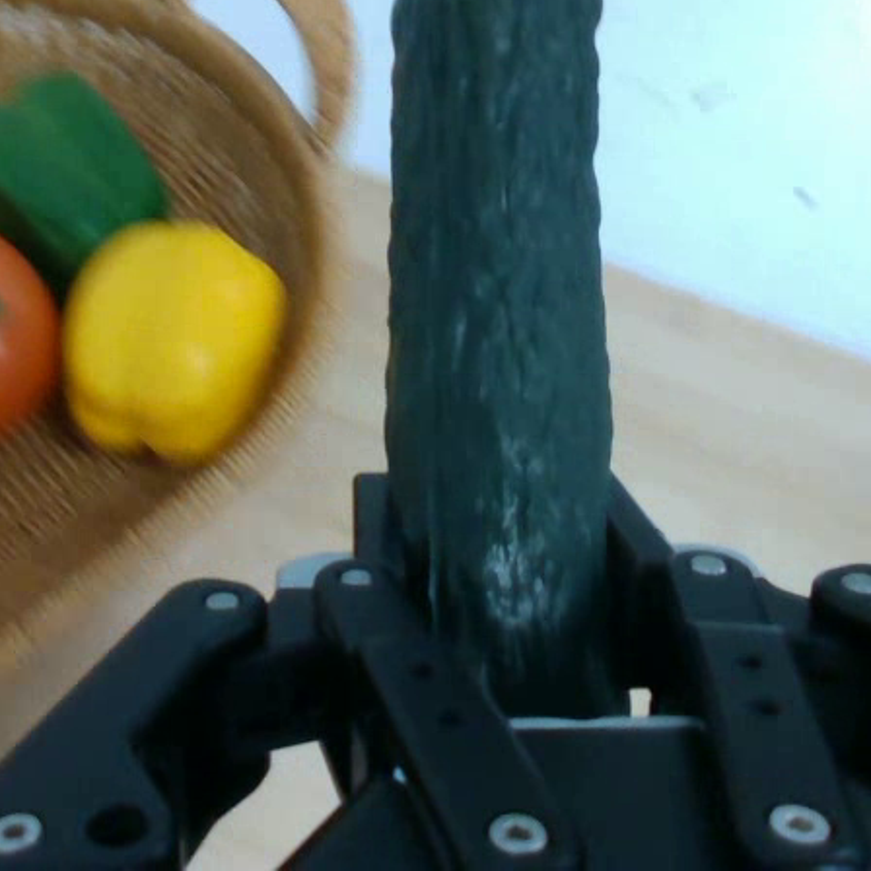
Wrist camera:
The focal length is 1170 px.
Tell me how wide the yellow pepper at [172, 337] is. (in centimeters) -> 7.5 centimetres
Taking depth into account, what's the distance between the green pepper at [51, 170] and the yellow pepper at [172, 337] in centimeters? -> 8.8 centimetres
